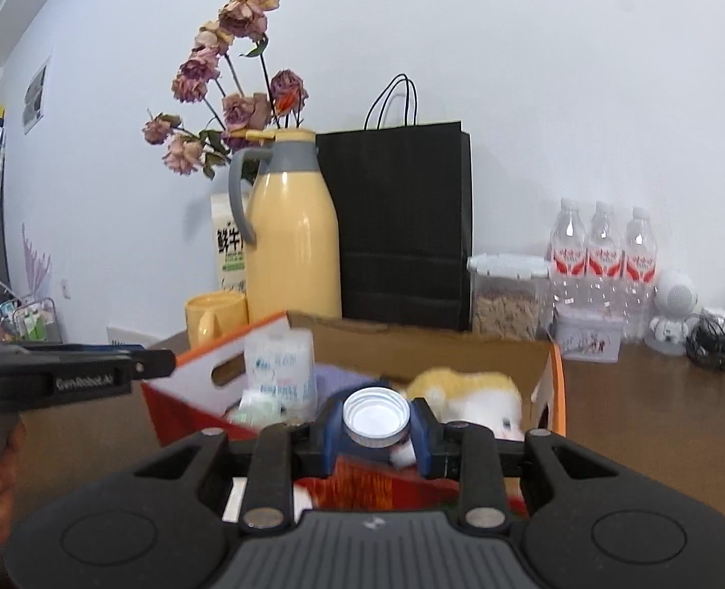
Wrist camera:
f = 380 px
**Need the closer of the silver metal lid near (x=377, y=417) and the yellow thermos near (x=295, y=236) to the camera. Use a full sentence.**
From the camera's viewpoint, the closer of the silver metal lid near (x=377, y=417) and the yellow thermos near (x=295, y=236) is the silver metal lid.

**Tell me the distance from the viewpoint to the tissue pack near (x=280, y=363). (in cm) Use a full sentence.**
From the lens, the tissue pack near (x=280, y=363) is about 33.2 centimetres away.

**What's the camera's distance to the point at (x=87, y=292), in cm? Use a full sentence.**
The point at (x=87, y=292) appears at a camera distance of 119.5 centimetres.

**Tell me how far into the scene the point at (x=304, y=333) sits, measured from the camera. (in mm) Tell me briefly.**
The depth of the point at (x=304, y=333) is 354 millimetres.

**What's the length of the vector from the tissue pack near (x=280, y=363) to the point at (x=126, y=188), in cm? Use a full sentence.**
Between the tissue pack near (x=280, y=363) and the point at (x=126, y=188), the distance is 99.8 centimetres.

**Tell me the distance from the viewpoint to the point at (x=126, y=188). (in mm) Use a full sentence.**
Relative to the camera, the point at (x=126, y=188) sits at a depth of 969 millimetres.

